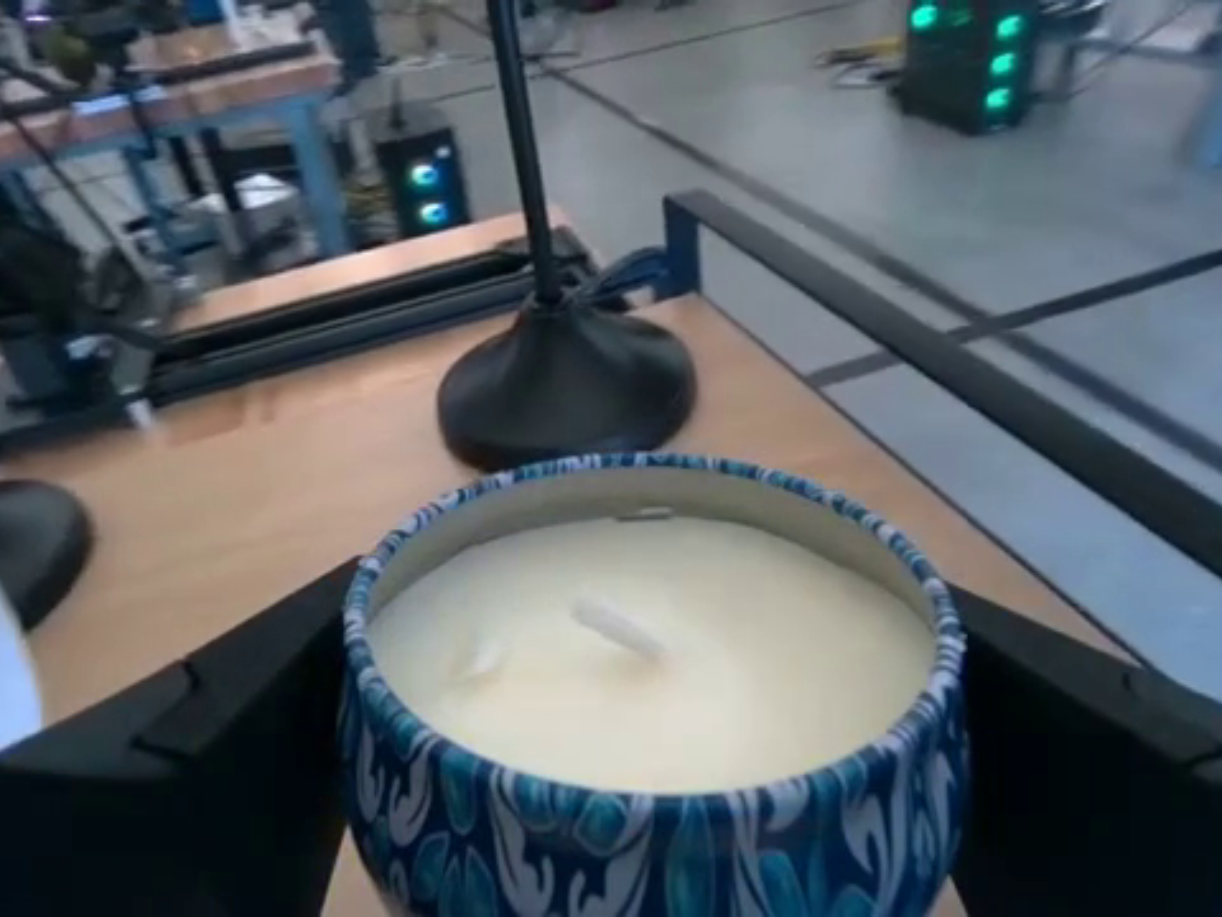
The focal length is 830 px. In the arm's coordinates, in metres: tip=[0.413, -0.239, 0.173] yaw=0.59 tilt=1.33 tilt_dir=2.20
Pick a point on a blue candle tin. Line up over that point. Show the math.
Blue candle tin: pixel (650, 676)
Spot straight below the gripper: (637, 596)
Offset right in the picture: about 0.001 m
Offset up in the picture: about -0.024 m
Picture right, in the arm's axes = (cos(yaw), sin(yaw)) = (cos(0.59), sin(0.59)) = (0.831, 0.556)
Picture up, in the arm's axes = (-sin(yaw), cos(yaw)) = (-0.556, 0.831)
Move = offset right * picture right + offset up * picture up = 0.001 * (0.831, 0.556) + (-0.024) * (-0.556, 0.831) = (0.014, -0.019) m
Goal = tip + move = (0.413, -0.239) + (0.014, -0.019) = (0.427, -0.258) m
Length of the move = sqrt(0.014^2 + (-0.019)^2) = 0.024 m
Already lined up (within 0.02 m)? 0.024 >= 0.02, so no
